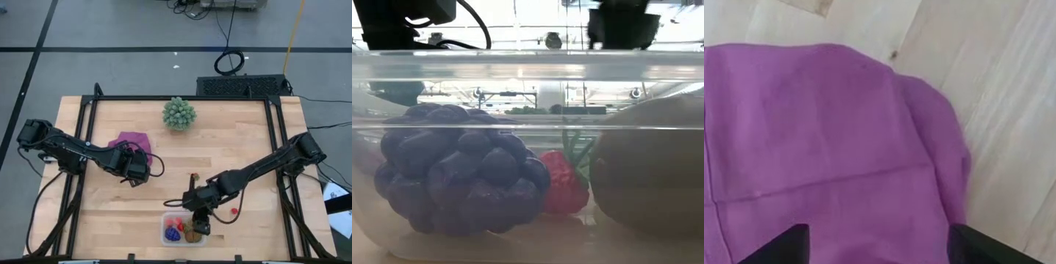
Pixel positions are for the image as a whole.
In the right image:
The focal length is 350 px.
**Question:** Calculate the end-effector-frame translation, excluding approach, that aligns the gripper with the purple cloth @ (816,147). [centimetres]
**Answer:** left by 2.7, up by 1.5

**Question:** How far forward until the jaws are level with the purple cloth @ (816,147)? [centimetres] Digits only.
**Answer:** 6.2

